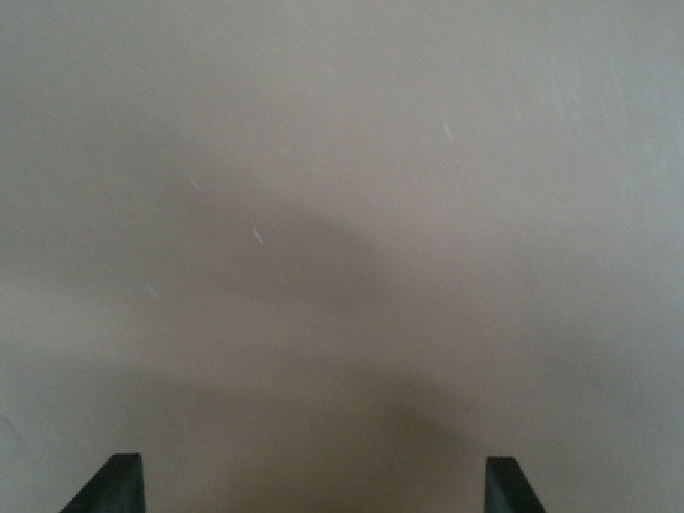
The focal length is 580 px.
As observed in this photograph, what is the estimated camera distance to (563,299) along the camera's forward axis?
0.876 feet

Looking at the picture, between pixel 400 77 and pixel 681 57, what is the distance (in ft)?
0.372

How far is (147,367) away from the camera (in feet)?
0.948

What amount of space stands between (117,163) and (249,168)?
0.191 feet

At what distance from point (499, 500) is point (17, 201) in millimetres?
240

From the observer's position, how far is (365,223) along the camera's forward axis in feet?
0.852

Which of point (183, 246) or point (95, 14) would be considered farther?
point (183, 246)

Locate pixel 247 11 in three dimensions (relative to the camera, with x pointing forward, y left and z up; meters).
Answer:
(0.233, 0.038, 0.098)

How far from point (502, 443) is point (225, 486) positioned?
150 millimetres

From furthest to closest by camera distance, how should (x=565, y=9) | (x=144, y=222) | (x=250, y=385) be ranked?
(x=250, y=385)
(x=144, y=222)
(x=565, y=9)

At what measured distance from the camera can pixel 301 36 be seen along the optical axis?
0.773 ft

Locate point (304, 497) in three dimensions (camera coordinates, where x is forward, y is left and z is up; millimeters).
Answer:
(313, 20, -131)

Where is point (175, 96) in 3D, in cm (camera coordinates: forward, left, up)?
(24.5, 7.0, 6.7)

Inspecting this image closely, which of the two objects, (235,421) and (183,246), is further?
(235,421)

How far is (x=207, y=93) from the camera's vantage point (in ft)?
0.802

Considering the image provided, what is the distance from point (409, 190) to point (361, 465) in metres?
0.150

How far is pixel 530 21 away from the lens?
0.754 feet

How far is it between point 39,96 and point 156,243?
0.256ft

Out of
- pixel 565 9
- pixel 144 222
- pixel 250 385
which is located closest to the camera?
pixel 565 9

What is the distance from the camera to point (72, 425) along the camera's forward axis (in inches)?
11.93

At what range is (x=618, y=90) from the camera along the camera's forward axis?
237 millimetres

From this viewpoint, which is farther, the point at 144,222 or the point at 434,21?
the point at 144,222

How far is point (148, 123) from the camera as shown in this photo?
0.250m
